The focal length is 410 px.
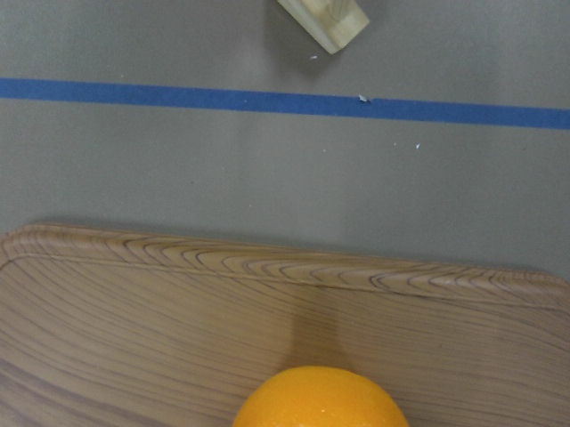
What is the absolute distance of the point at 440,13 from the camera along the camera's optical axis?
0.206 metres

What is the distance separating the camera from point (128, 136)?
20.5 cm

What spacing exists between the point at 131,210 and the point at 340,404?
0.132 m

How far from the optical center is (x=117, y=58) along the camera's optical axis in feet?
0.670

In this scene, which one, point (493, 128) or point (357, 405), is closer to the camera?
point (357, 405)

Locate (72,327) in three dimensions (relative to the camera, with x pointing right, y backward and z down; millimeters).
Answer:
(-98, -191, 52)

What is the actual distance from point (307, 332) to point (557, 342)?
118 millimetres

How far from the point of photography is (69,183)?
20.5 centimetres

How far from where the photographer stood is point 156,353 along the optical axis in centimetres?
19.2

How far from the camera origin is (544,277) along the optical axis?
20.0 centimetres

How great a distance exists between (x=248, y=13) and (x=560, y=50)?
6.21 inches

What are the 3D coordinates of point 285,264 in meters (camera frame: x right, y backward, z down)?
(0.000, -0.193, 0.023)

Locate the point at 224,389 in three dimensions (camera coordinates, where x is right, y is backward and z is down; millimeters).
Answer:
(-28, -192, 81)

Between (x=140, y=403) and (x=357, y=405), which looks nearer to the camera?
(x=357, y=405)

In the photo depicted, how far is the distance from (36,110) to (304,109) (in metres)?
0.133

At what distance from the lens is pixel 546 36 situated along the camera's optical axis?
206 mm

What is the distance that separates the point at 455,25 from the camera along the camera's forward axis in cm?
20.6

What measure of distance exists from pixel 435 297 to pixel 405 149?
0.240 feet

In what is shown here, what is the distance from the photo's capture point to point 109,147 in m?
0.205

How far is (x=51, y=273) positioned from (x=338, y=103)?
159 mm
